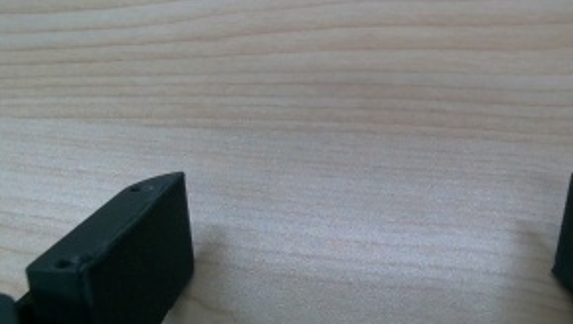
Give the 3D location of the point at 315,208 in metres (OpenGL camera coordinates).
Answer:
(0.008, -0.012, -0.107)

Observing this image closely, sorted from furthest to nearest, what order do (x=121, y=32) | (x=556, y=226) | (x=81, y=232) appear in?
1. (x=121, y=32)
2. (x=556, y=226)
3. (x=81, y=232)

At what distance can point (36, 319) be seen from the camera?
2.58 inches

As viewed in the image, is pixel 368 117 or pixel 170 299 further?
pixel 368 117

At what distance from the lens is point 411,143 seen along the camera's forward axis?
0.113 m

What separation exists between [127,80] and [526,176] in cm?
11.6

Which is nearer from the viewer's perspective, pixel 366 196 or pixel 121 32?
pixel 366 196

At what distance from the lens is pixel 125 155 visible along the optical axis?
120 millimetres

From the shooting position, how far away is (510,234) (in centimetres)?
9.8

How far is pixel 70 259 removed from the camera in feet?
0.210

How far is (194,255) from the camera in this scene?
0.103 m

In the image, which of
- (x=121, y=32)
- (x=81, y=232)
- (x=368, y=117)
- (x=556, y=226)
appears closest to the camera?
(x=81, y=232)

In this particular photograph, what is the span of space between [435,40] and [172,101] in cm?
8.1

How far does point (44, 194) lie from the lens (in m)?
0.117

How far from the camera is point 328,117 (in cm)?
12.0

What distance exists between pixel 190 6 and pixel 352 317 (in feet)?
0.361

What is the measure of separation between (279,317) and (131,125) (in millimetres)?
67

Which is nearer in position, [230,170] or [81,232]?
[81,232]

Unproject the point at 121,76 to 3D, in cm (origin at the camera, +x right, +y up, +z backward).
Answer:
(-4.8, 2.5, -13.4)

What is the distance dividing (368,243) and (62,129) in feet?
0.294

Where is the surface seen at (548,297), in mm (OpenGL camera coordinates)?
(60, -31, -90)

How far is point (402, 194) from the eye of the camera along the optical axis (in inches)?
4.19

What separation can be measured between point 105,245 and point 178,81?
7.4 cm
